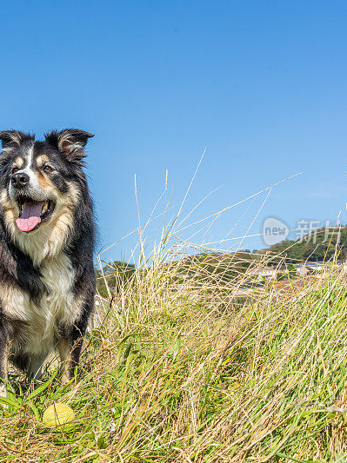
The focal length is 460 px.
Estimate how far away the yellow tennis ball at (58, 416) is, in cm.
284.4
